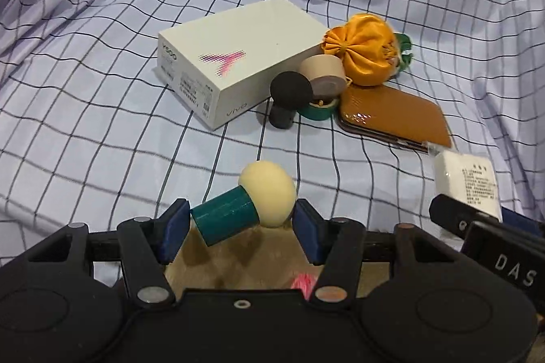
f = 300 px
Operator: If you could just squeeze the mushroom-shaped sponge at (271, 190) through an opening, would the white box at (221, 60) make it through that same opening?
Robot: No.
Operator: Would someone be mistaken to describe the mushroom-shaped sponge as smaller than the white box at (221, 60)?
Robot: No.
